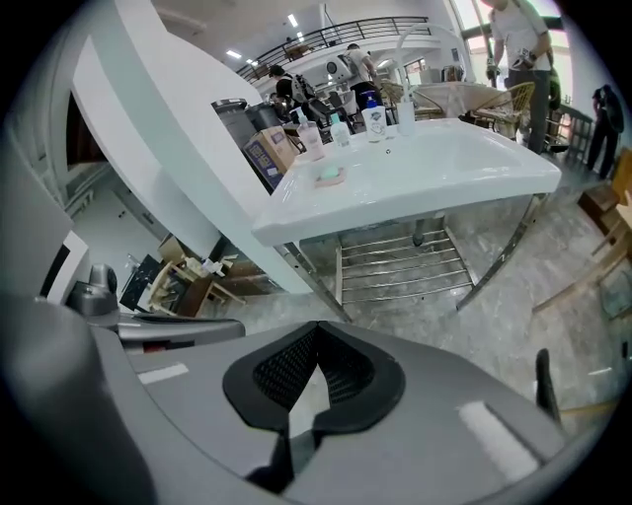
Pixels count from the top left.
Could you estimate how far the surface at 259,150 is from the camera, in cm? 81.0
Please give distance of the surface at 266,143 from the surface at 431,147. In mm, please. 873
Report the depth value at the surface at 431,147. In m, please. 0.397
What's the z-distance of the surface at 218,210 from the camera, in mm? 589
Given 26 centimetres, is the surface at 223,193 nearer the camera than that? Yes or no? No
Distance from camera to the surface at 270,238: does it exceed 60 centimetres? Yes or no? No
